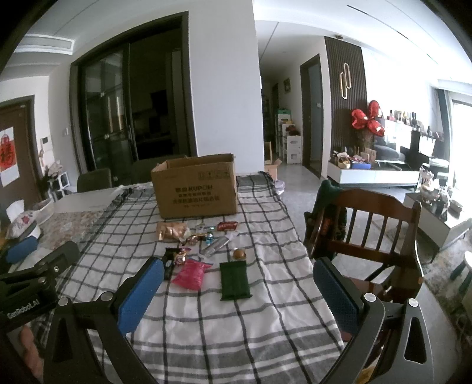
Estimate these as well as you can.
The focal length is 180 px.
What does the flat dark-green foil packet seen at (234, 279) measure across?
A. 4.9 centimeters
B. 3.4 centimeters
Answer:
A. 4.9 centimeters
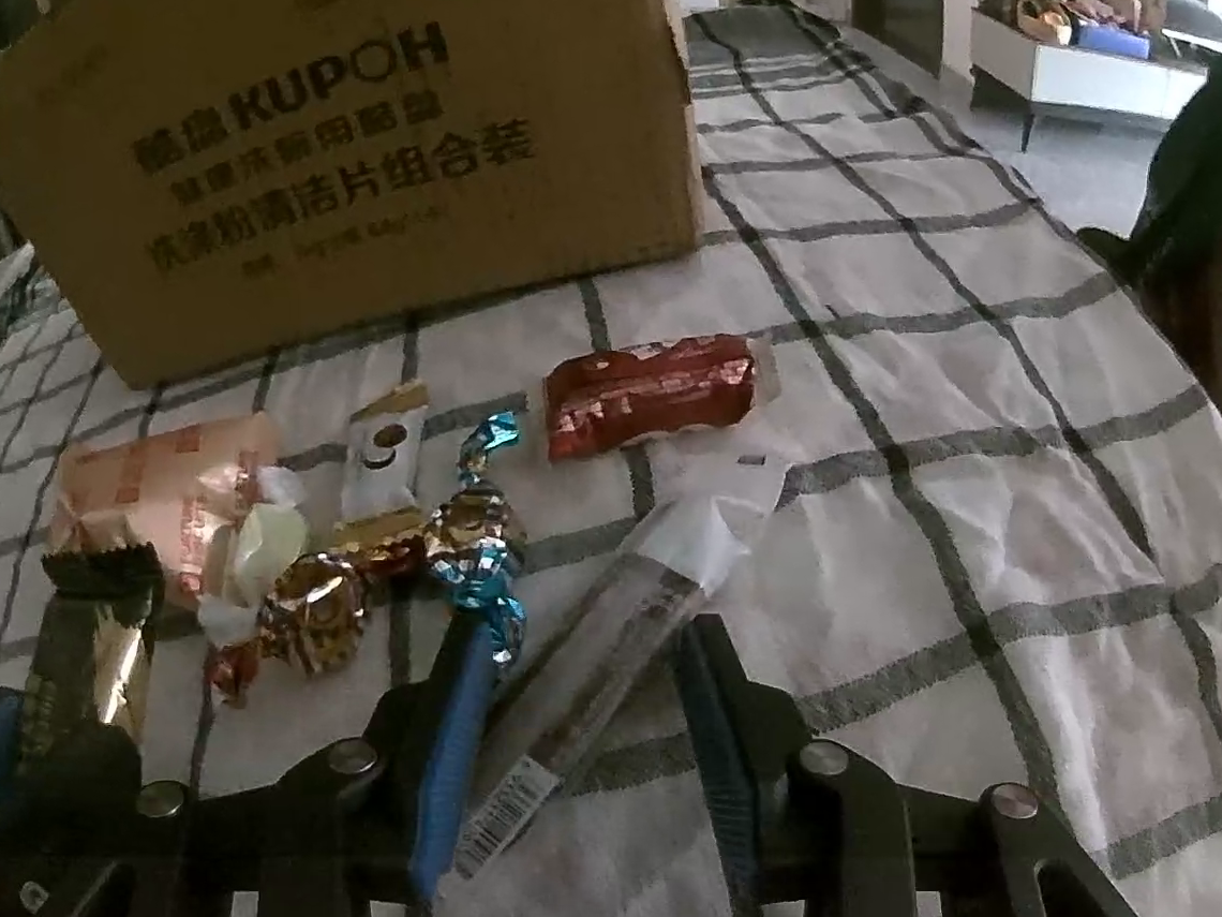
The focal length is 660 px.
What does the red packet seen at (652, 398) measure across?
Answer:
2.3 centimeters
